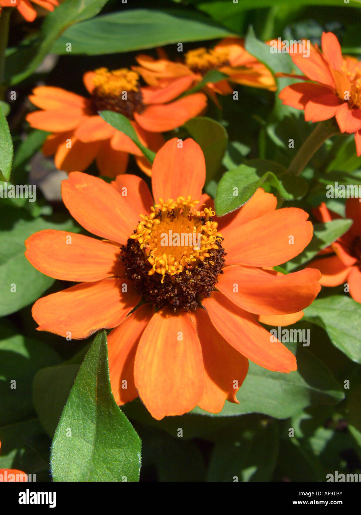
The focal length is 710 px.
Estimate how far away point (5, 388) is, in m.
0.15
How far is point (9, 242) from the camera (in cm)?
16.3
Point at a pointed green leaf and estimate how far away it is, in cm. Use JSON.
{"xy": [94, 428], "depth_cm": 11.8}
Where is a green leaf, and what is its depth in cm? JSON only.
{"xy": [138, 32], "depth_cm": 19.5}
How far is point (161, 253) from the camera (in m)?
0.13
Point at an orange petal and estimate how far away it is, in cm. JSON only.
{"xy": [169, 365], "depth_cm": 12.0}
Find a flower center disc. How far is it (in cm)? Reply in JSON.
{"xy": [175, 254], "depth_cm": 12.9}
